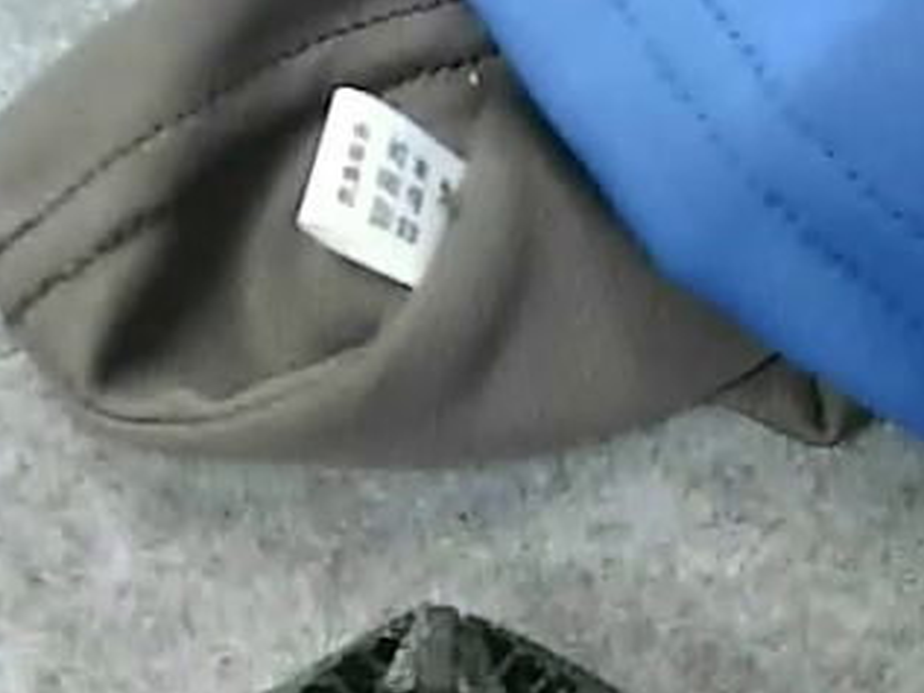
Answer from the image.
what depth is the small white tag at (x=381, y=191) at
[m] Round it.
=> 0.12
